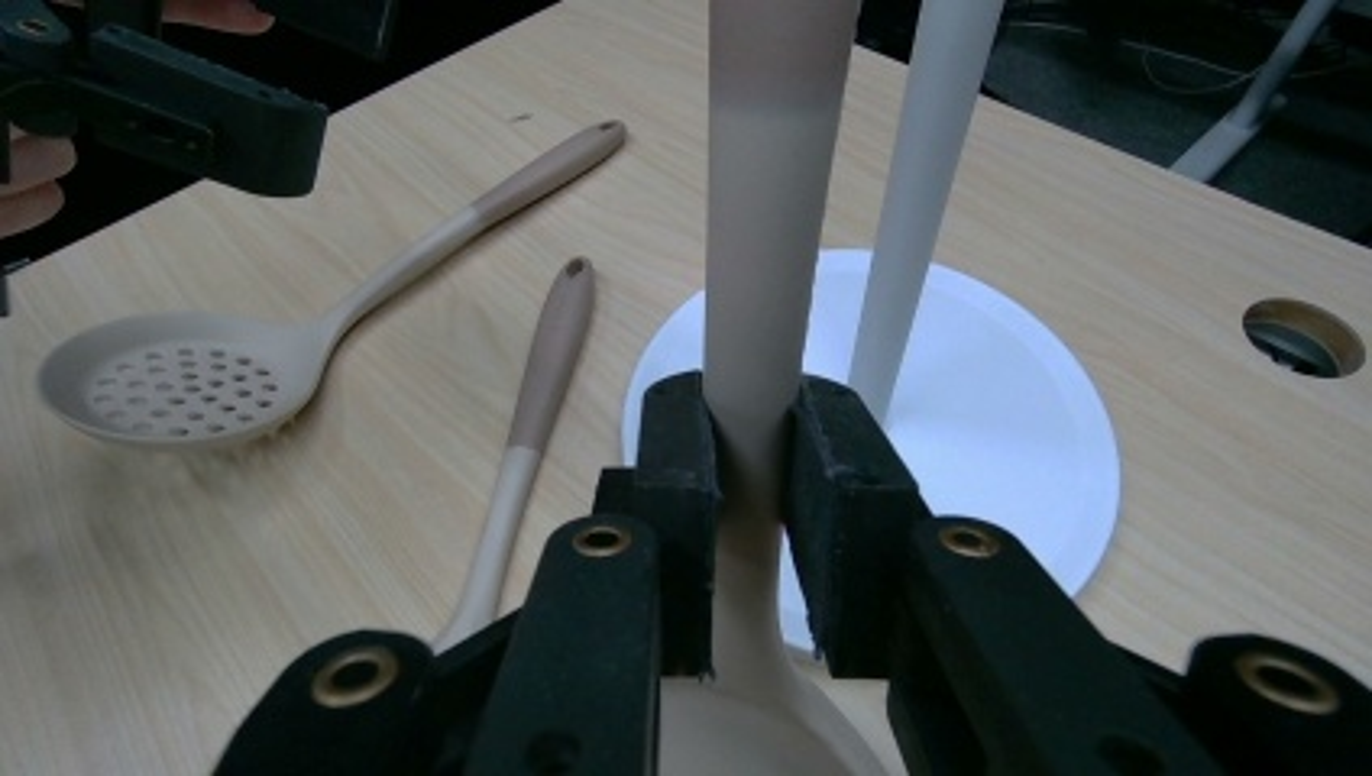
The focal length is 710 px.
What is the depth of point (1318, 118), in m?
1.43
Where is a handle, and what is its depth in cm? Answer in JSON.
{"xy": [597, 140], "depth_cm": 43.3}
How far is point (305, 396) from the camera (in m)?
0.33
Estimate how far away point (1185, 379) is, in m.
0.32
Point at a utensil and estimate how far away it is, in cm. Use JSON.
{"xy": [179, 379], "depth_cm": 32.3}
